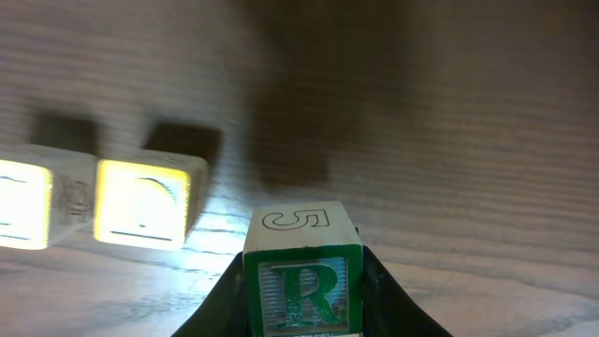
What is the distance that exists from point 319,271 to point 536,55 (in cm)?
14.3

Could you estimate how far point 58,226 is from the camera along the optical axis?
0.110 meters

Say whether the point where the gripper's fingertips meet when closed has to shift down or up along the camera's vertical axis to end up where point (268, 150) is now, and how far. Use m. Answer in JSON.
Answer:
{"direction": "up", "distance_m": 0.042}

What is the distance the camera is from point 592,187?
151mm

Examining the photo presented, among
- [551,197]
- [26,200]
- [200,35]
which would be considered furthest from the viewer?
[551,197]

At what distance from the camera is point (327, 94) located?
0.133 m

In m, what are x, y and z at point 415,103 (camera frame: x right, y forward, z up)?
(0.053, 0.137, 0.029)

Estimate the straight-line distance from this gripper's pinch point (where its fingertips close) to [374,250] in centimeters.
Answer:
6.5

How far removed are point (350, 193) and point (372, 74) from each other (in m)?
0.054

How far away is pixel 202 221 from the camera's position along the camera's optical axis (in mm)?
138

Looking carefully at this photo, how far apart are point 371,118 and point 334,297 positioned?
8.4cm

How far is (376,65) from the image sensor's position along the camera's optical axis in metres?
0.133

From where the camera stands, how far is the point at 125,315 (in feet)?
0.468

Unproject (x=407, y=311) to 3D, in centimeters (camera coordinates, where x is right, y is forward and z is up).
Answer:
(2.2, 6.1, -2.9)

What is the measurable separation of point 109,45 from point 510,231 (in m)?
0.203

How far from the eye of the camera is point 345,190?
0.462 feet

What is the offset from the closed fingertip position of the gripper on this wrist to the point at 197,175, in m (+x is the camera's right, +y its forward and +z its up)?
(-0.038, 0.023, 0.032)

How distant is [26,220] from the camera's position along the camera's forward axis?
0.102m

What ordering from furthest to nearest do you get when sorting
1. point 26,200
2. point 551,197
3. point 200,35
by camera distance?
point 551,197
point 200,35
point 26,200

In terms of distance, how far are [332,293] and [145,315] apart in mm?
112

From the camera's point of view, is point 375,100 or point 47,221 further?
point 375,100

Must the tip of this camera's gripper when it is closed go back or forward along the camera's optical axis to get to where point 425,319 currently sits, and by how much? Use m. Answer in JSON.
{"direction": "back", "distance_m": 0.037}

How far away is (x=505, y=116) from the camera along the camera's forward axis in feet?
0.462

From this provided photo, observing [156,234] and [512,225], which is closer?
[156,234]

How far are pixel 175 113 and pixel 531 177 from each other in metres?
0.170

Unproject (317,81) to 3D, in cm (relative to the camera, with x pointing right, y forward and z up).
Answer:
(0.9, 13.2, 3.7)
